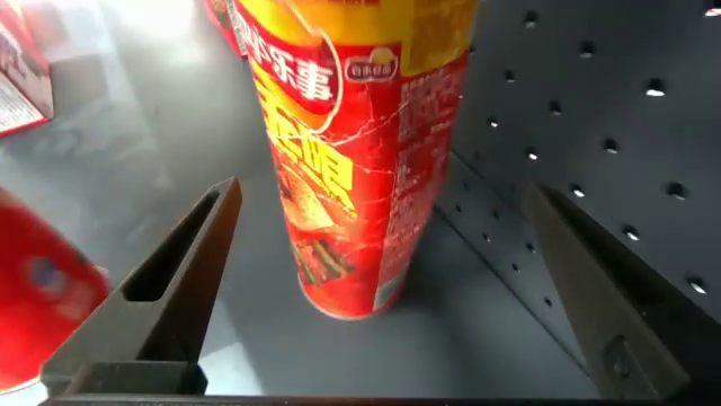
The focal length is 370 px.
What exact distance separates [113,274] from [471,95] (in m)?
0.250

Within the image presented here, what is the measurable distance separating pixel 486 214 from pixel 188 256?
186 millimetres

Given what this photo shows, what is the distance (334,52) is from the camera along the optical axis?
0.082 m

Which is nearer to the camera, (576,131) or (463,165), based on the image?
(576,131)

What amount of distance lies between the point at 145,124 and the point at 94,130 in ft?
0.145

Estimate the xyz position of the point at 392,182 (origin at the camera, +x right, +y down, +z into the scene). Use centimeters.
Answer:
(1.1, -0.7, 11.7)

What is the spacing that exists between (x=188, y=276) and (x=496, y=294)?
0.207m

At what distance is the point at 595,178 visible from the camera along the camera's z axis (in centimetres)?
15.2

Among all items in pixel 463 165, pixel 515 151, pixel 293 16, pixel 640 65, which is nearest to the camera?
pixel 293 16

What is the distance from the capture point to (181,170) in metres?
0.295

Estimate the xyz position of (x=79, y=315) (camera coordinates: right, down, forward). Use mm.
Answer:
(-123, 49, 161)

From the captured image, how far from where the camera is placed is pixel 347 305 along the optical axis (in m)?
0.201

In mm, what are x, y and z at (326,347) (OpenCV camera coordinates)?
(-19, 86, 220)

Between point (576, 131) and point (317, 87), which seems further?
point (576, 131)

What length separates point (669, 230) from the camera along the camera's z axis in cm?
13.4

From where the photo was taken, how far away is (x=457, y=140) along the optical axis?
223 millimetres

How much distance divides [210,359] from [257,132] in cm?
18.9

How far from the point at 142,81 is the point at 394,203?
349mm

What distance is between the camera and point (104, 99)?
1.138 feet

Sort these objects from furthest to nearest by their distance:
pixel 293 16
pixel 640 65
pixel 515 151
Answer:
pixel 515 151
pixel 640 65
pixel 293 16

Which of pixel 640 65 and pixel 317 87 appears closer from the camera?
pixel 317 87

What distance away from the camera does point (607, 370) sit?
8.2 cm

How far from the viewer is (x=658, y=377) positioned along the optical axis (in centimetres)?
6.8
